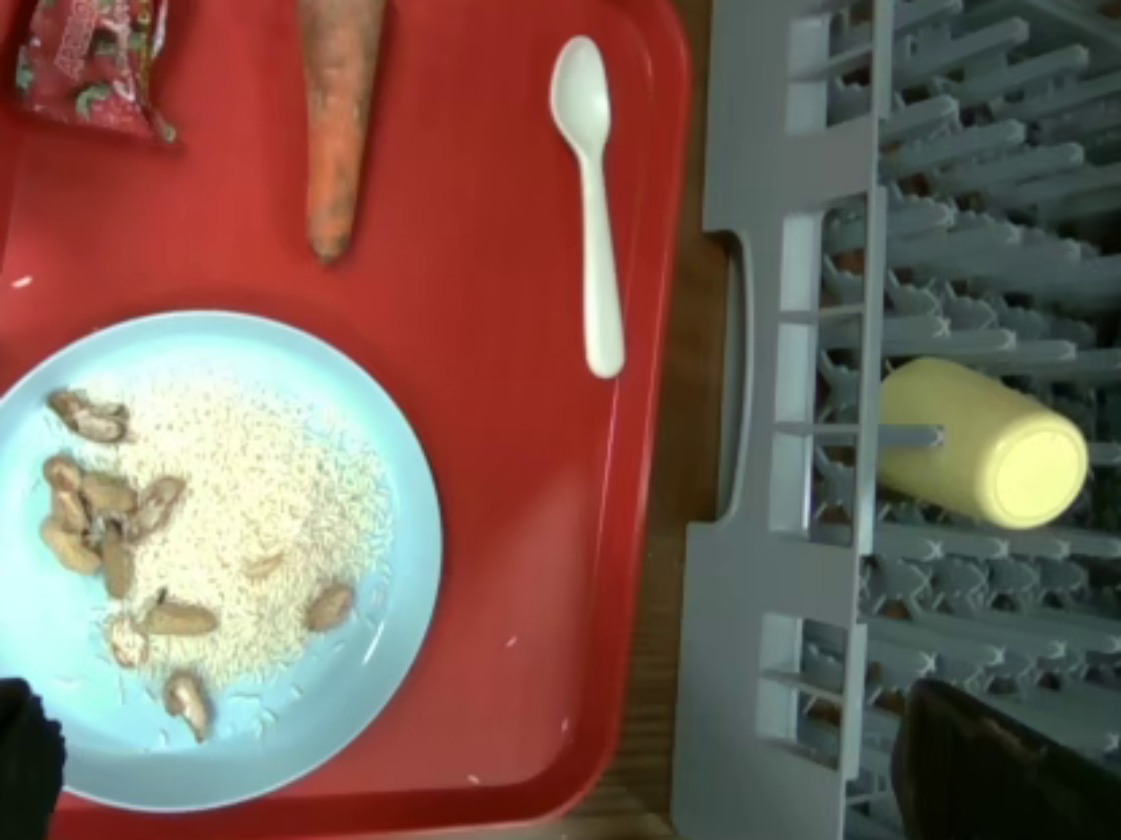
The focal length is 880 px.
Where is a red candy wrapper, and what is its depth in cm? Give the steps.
Position in the image: (87, 58)
Endpoints: (31, 35), (163, 35)
Span in pixels = 163 - 31 = 132 px
Actual span ≈ 4.4 cm
Distance = focal length * actual span / span in pixels = 880 * 4.4 / 132 = 29.3 cm
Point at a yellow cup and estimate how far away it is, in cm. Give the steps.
Position in the image: (1006, 465)
Endpoints: (952, 509), (1001, 386)
Span in pixels = sqrt((1001 - 952)^2 + (509 - 386)^2) = 132 px
Actual span ≈ 6.3 cm
Distance = focal length * actual span / span in pixels = 880 * 6.3 / 132 = 42.0 cm
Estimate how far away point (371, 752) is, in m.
0.372
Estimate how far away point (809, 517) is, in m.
0.393
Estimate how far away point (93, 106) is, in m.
0.302
